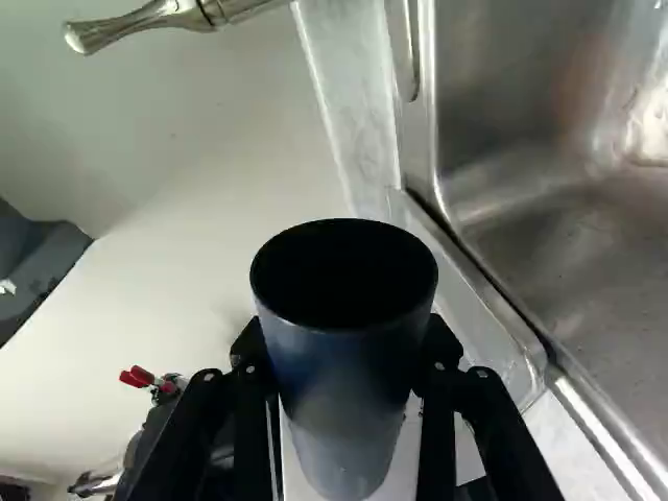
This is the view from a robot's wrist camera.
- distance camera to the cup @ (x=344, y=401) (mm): 102
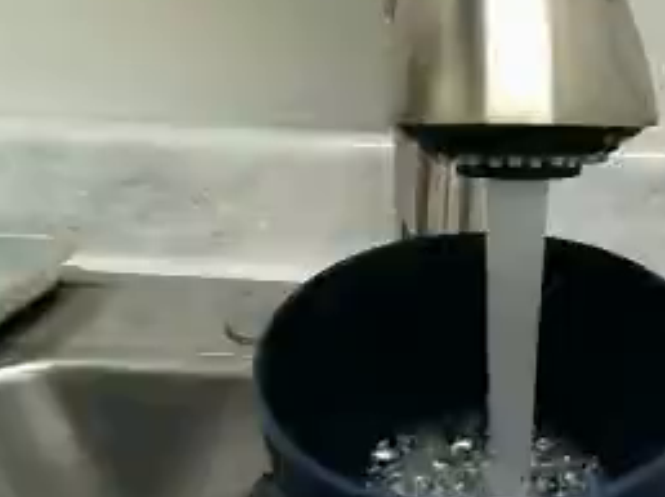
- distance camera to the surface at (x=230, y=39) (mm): 445
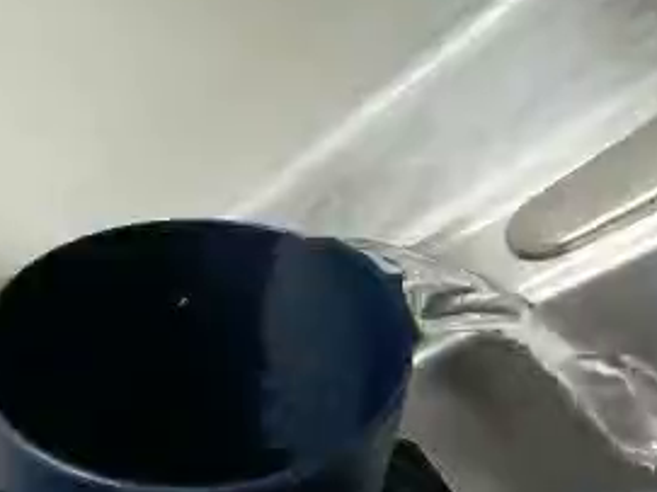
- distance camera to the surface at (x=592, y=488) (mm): 394
